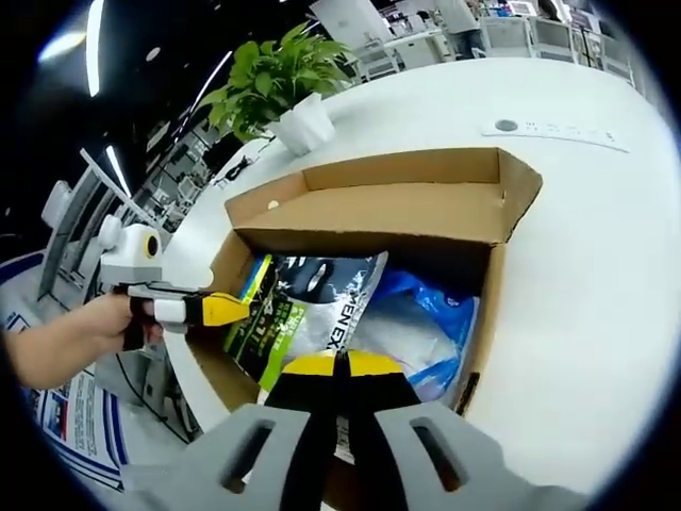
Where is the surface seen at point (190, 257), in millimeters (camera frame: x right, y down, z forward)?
(-514, 18, 643)

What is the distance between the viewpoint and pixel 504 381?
0.11 m

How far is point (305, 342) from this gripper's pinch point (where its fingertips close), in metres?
0.04

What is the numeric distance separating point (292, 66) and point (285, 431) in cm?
57.0

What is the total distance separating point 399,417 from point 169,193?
6736 millimetres

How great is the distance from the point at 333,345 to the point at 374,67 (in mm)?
3275

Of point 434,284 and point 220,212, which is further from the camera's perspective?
point 220,212

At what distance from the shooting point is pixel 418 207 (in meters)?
0.17

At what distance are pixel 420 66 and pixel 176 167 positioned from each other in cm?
638.1

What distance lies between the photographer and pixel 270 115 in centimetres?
41.6

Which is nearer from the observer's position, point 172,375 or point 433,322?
point 433,322

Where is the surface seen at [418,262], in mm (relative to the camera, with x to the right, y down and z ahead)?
(49, 7, 138)

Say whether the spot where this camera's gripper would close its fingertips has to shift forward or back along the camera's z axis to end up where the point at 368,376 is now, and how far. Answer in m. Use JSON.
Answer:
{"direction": "back", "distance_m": 0.048}

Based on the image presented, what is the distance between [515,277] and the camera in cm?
14.9

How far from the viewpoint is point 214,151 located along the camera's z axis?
86.79 inches

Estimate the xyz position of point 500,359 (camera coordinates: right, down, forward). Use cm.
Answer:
(12.0, 8.1, 12.3)

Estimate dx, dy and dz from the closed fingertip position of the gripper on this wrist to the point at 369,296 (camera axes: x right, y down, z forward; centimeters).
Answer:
(0.6, -2.8, 0.8)

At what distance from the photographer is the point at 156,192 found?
429.0cm

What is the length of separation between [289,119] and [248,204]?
0.927 feet

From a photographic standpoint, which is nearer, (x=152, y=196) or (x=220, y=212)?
(x=220, y=212)

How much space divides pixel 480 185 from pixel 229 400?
0.30m

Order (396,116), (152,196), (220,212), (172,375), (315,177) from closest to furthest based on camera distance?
(315,177) < (396,116) < (220,212) < (172,375) < (152,196)

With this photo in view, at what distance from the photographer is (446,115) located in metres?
0.33

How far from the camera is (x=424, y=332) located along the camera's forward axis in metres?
0.12

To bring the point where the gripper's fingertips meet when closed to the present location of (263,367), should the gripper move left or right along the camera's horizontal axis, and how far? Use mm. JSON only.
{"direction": "left", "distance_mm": 75}

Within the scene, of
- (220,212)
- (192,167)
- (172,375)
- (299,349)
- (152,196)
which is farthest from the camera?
(192,167)

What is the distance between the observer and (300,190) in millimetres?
360
